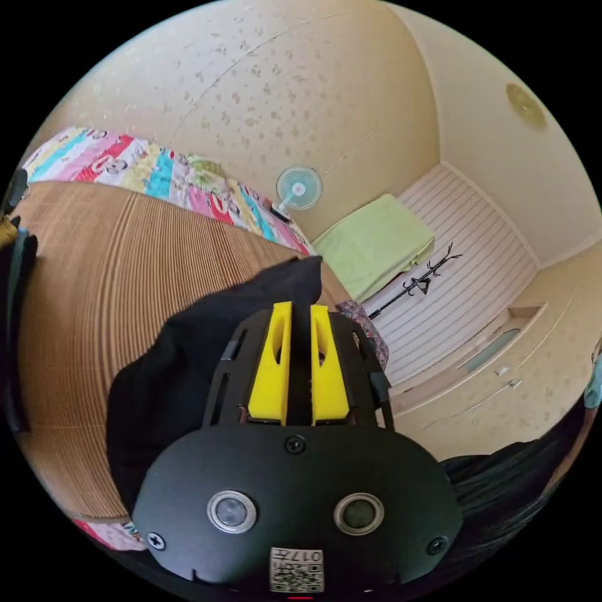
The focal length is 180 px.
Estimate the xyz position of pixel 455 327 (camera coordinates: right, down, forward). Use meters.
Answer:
(1.923, 0.249, 1.763)

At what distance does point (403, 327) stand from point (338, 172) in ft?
6.543

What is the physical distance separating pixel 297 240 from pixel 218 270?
83.8 centimetres

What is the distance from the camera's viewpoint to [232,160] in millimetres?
947

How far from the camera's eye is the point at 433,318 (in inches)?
75.64

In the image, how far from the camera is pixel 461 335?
1.715 meters

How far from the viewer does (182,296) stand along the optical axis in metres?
0.337

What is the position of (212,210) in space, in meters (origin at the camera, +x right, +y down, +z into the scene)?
(-0.404, -0.423, 0.643)

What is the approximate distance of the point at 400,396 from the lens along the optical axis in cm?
204.0

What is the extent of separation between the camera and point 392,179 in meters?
1.769

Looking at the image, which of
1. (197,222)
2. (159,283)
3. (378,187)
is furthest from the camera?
(378,187)

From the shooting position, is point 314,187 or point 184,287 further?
point 314,187

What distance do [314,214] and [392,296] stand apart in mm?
1409

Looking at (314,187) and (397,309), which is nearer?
(314,187)

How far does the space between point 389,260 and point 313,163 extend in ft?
4.217

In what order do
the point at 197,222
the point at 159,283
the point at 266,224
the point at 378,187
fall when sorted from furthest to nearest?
the point at 378,187
the point at 266,224
the point at 197,222
the point at 159,283

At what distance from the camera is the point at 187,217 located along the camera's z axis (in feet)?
1.613

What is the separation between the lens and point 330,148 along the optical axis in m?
1.178

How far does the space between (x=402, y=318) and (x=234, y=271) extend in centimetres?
222.3

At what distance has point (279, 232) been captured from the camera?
1.065 meters

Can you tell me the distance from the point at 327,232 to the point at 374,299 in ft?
3.511

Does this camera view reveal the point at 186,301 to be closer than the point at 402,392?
Yes

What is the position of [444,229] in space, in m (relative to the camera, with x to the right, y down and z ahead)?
(1.894, -1.048, 1.805)
